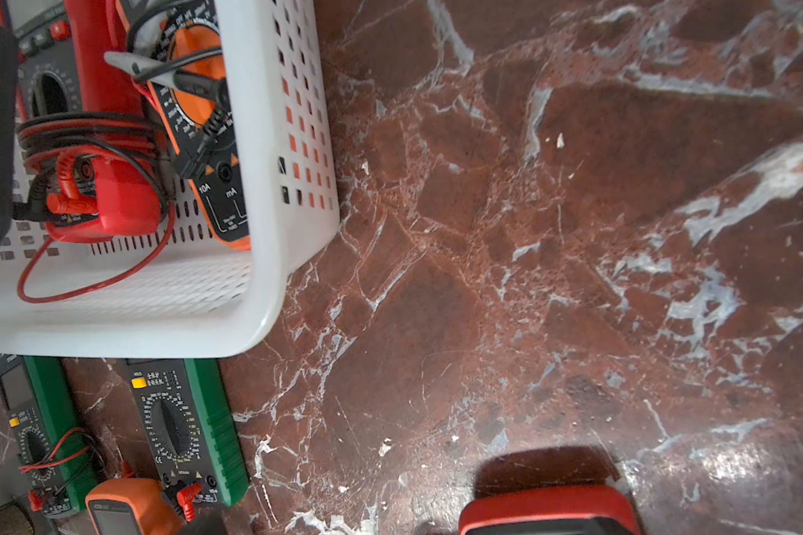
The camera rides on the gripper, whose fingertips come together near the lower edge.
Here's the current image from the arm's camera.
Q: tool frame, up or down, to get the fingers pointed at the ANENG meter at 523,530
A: down
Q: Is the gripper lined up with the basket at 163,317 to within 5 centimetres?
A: no
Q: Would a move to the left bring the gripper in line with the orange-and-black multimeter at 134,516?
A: yes
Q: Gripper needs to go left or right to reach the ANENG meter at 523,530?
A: right
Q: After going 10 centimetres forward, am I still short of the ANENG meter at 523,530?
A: no
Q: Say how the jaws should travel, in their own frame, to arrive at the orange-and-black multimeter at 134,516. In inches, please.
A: 8.9 inches left; 7.7 inches down; 5.9 inches forward
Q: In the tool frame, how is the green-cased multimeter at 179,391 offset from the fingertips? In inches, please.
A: 6.6 inches left; 3.5 inches down; 6.6 inches forward
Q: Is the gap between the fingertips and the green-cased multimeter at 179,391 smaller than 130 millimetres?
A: no
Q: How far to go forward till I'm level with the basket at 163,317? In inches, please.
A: 3.4 inches
